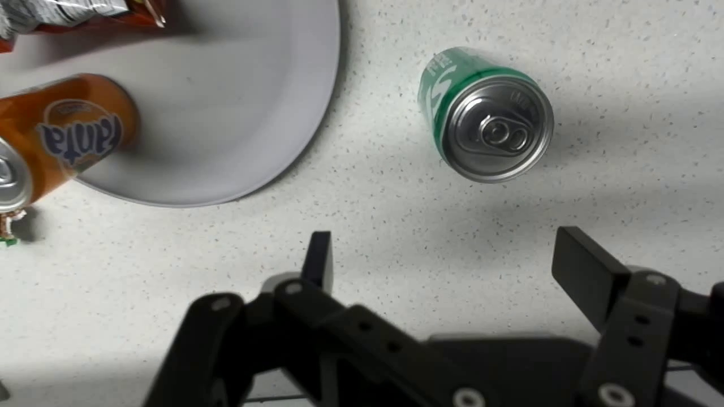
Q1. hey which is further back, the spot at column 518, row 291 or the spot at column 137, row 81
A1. the spot at column 518, row 291

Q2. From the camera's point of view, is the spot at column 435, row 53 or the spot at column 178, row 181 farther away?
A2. the spot at column 178, row 181

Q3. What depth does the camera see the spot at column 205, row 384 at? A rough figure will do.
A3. 3 inches

